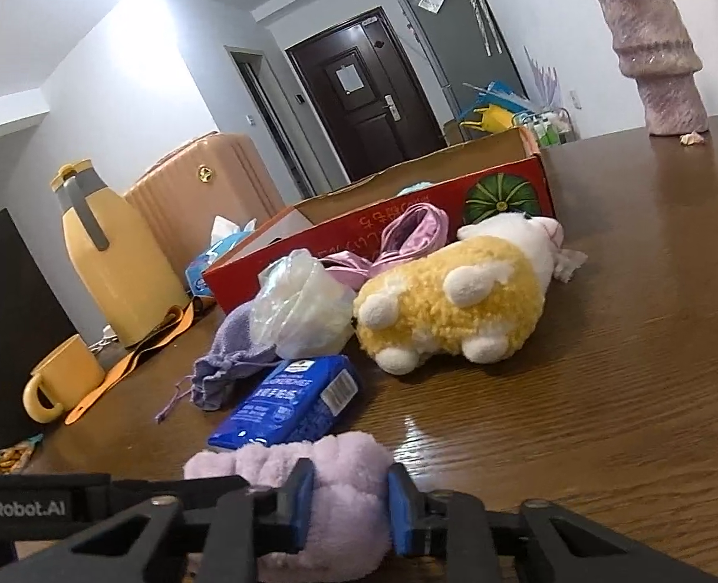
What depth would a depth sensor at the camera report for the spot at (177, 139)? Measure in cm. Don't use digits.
Two hundred eighty-six centimetres
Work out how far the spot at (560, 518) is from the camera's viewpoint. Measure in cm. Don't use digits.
Eight centimetres
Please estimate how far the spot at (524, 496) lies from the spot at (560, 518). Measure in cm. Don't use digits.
Seven centimetres
